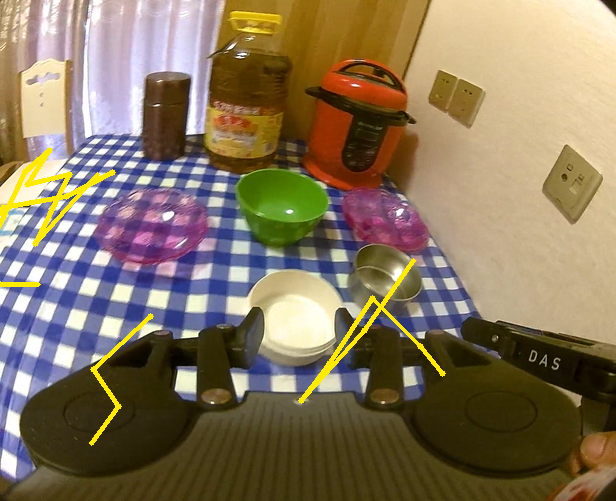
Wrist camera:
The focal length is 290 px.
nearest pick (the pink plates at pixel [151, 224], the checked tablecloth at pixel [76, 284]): checked tablecloth
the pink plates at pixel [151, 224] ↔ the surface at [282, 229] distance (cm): 22.8
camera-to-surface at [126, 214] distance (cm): 43.5
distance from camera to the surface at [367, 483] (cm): 3.6
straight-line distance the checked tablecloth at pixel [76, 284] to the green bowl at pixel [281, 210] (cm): 36.3
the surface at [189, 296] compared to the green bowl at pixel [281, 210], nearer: surface at [189, 296]
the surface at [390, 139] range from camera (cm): 55.6
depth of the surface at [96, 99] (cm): 116.5
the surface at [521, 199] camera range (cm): 37.2
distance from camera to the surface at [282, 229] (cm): 41.0
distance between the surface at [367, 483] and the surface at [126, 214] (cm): 51.9
